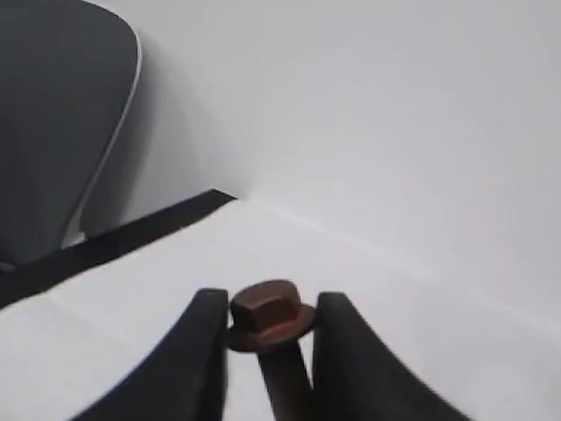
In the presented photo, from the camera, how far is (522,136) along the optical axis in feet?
2.21

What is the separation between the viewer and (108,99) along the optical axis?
2.796 ft

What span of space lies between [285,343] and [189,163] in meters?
0.86

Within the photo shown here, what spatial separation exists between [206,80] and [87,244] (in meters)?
0.33

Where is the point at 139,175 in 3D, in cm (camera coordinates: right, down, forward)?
(-26.4, -6.5, 102.0)

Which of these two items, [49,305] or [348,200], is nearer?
[49,305]

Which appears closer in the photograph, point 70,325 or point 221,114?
point 70,325

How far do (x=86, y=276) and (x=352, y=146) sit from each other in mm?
399

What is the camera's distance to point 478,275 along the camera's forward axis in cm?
75.7

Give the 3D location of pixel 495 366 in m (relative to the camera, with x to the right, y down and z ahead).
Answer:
(0.232, 0.168, 0.618)

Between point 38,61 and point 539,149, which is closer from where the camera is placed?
point 539,149

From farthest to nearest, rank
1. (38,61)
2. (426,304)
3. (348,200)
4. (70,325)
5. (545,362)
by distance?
(38,61), (348,200), (426,304), (545,362), (70,325)

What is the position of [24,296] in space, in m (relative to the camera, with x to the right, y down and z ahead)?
(-0.274, 0.092, 0.590)

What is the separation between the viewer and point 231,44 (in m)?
0.83

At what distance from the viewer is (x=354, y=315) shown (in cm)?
10.5

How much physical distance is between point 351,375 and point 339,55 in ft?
2.35

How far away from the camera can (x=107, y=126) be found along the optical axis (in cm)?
85.6

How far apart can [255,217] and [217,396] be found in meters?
0.75

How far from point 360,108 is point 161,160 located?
0.39m

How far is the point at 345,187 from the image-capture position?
2.687 feet

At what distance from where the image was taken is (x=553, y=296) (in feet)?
2.34

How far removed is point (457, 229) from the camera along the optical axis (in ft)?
2.47

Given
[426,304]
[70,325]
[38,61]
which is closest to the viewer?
[70,325]
